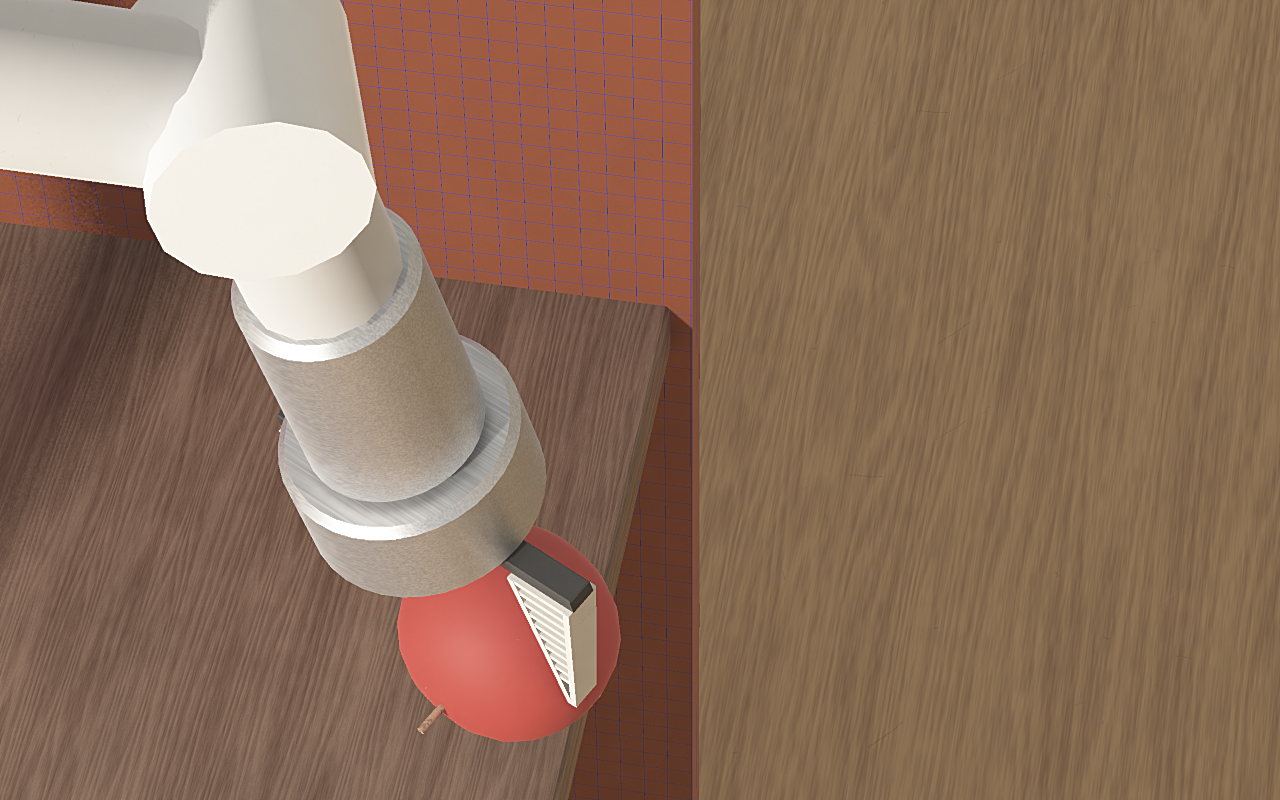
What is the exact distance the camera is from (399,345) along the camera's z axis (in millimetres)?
1087

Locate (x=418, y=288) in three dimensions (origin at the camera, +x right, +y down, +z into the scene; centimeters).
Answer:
(-5.9, -3.0, 108.6)

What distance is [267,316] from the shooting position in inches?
42.42

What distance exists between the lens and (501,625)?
1.221 meters

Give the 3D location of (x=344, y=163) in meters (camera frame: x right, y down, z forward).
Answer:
(-0.073, -0.058, 1.009)

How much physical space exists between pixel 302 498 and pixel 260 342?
7.6 cm

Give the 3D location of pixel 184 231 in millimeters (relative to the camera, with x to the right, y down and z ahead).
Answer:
(-113, -42, 1018)

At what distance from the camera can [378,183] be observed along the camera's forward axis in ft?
5.874

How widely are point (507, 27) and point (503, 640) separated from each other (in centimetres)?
53.2

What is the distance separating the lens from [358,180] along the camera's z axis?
3.328ft

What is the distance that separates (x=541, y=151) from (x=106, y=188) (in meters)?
0.208

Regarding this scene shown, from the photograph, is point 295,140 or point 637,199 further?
point 637,199

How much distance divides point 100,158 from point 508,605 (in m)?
0.263

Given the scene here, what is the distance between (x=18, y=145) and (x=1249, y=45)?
198.0 cm

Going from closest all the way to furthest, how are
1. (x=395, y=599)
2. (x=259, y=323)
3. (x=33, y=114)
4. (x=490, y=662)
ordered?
(x=33, y=114)
(x=259, y=323)
(x=490, y=662)
(x=395, y=599)

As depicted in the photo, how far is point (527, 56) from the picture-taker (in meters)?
1.713

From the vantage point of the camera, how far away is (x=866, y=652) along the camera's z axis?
8.357 feet

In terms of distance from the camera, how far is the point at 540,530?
1.246 metres

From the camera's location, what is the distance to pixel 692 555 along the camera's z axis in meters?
1.955

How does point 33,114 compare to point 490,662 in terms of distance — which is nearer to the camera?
point 33,114

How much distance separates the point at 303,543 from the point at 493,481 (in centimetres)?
60.6

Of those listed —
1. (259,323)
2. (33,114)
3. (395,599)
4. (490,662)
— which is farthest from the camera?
(395,599)

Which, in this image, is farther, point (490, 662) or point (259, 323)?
point (490, 662)
